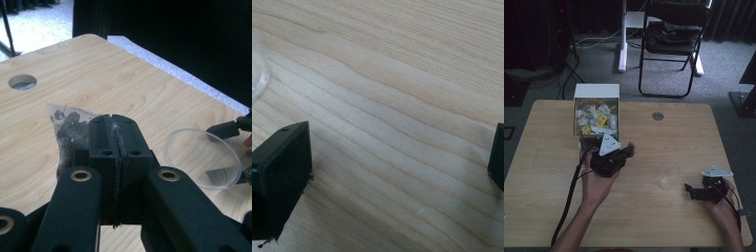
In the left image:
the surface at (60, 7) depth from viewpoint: 2.198 m.
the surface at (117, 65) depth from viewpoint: 0.513 m.
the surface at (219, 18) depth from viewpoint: 1.212 m.
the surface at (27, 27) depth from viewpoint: 1.842 m.
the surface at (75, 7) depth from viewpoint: 1.346 m.
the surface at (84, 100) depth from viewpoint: 0.416 m.
